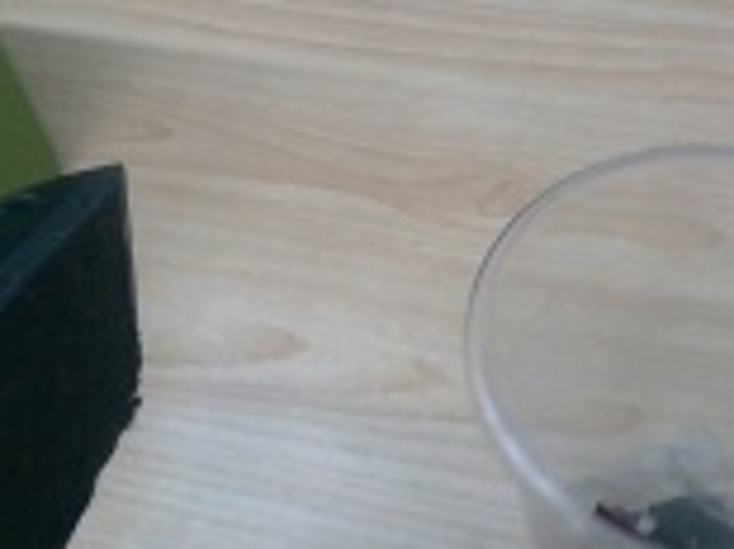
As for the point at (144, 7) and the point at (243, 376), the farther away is the point at (144, 7).
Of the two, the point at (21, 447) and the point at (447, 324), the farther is the point at (447, 324).
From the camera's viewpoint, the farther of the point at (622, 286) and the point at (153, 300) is the point at (153, 300).
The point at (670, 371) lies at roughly 17.8 centimetres from the camera.
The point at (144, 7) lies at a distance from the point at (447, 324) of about 17.4 centimetres.
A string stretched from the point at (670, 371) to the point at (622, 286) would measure 2.1 centimetres.
